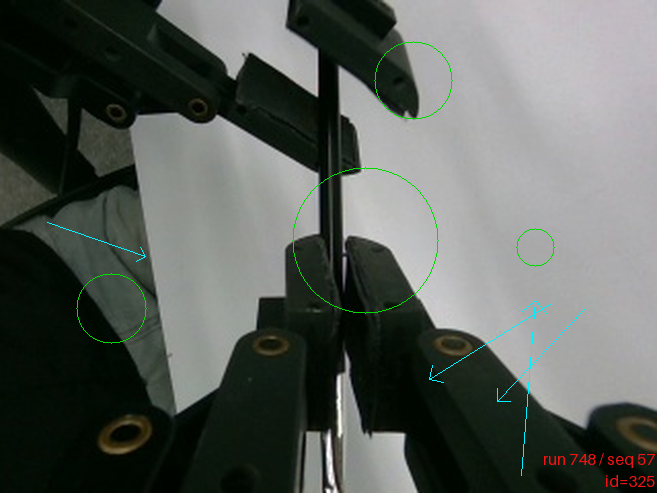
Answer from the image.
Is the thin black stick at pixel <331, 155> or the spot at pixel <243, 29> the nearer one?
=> thin black stick at pixel <331, 155>
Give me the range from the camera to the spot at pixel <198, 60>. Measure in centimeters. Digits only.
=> 11.7
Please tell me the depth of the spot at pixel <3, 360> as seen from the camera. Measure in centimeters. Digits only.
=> 23.8
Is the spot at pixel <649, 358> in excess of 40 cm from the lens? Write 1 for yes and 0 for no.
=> 0
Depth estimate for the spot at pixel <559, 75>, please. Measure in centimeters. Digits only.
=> 21.8
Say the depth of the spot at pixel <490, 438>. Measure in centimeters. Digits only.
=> 5.4
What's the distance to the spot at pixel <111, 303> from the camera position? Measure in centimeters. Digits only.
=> 32.0
